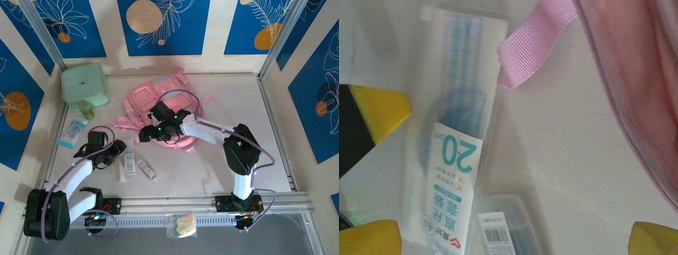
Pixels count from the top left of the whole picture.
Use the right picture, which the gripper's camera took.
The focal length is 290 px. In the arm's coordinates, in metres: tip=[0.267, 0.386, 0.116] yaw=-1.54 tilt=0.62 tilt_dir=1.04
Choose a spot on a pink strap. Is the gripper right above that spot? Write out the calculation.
Pink strap: pixel (534, 35)
Going straight down, the gripper lands at: (599, 165)
Offset right in the image: about -0.038 m
Offset up in the image: about 0.077 m
Image right, in the arm's axes = (cos(yaw), sin(yaw)) = (cos(-1.54), sin(-1.54)) = (0.031, -1.000)
Image up, in the arm's axes = (-sin(yaw), cos(yaw)) = (1.000, 0.031)
Move = offset right * image right + offset up * image up = -0.038 * (0.031, -1.000) + 0.077 * (1.000, 0.031) = (0.076, 0.040) m
Goal = tip + move = (0.267, 0.386) + (0.076, 0.040) = (0.343, 0.426) m
Length of the move = sqrt(0.076^2 + 0.040^2) = 0.086 m
Lined up (within 0.02 m)? 0.086 >= 0.02, so no
